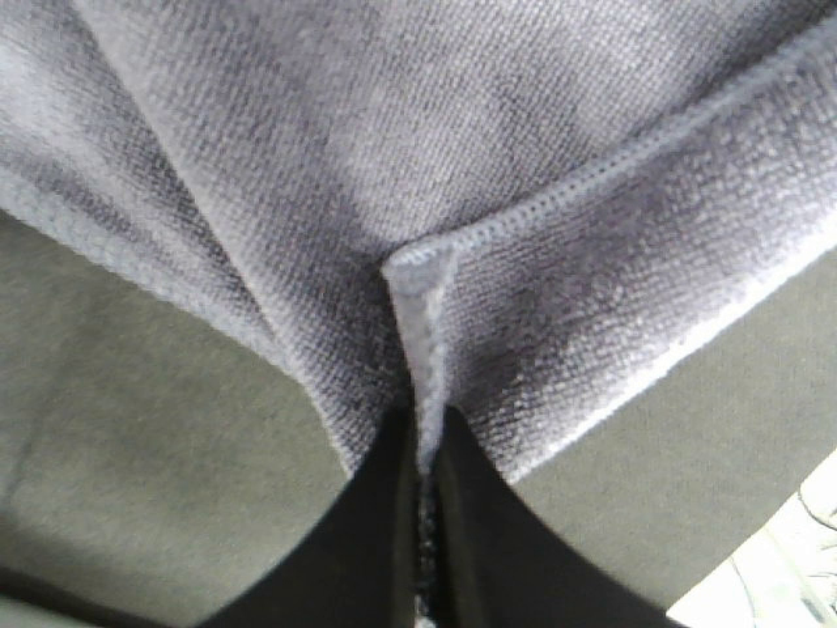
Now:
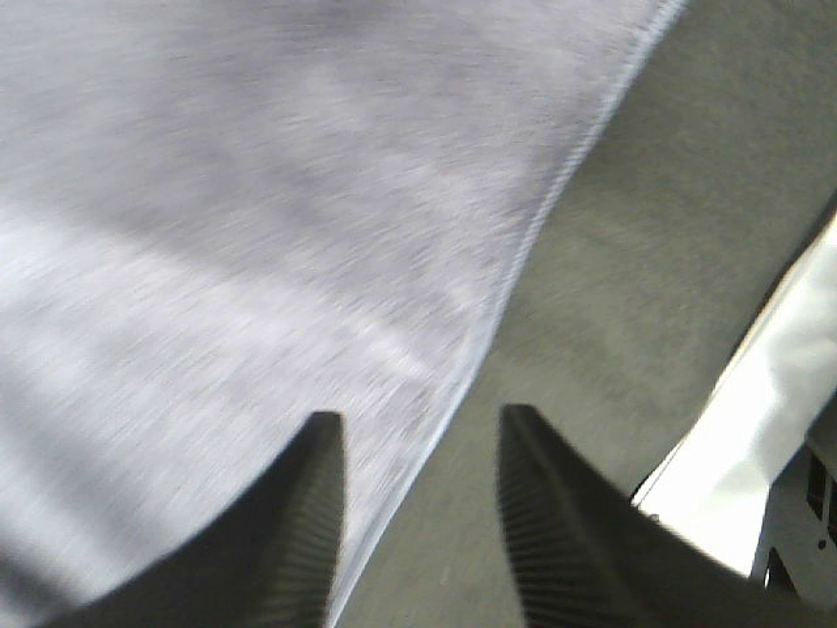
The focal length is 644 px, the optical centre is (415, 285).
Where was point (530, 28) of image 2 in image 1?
out of view
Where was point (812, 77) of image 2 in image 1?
out of view
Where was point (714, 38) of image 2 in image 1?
out of view
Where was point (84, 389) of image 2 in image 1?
out of view
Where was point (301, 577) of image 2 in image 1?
on the gripper
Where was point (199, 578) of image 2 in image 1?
on the gripper
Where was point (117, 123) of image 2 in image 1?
out of view
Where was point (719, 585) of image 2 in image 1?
on the gripper
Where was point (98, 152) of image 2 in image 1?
out of view
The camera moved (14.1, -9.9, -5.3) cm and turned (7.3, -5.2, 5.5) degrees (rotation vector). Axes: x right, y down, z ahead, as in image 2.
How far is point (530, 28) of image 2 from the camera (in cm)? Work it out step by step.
Match in image 1: out of view, so can't triangulate
Depth ≈ 15.8 cm
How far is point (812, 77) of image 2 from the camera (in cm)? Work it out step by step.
Match in image 1: out of view, so can't triangulate
Depth ≈ 17.0 cm
